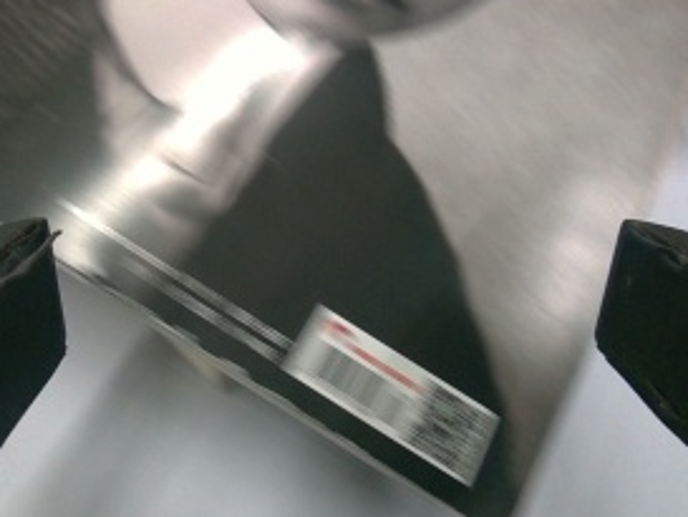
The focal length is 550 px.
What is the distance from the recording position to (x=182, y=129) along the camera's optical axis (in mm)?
107

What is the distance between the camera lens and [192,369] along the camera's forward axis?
0.122 meters

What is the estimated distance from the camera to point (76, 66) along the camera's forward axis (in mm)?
106

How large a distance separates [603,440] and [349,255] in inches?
3.16

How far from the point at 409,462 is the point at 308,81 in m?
0.079

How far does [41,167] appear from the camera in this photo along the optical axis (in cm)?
9.7

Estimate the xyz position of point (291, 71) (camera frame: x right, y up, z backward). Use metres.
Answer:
(-0.012, 0.041, -0.117)

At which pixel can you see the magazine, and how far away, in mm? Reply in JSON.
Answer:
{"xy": [366, 255], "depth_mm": 106}

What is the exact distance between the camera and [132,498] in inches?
4.31

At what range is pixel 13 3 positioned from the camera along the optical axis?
109 mm

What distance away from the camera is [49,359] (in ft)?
0.251

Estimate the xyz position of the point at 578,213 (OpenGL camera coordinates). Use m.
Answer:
(0.050, 0.010, -0.122)

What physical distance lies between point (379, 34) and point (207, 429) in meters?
0.098

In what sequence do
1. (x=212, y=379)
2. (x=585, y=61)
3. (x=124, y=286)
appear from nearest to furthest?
(x=124, y=286) < (x=212, y=379) < (x=585, y=61)

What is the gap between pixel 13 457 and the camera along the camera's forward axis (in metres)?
0.107

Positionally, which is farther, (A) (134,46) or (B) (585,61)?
(B) (585,61)

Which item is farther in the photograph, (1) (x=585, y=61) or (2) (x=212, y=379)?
(1) (x=585, y=61)

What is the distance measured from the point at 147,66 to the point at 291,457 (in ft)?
0.293
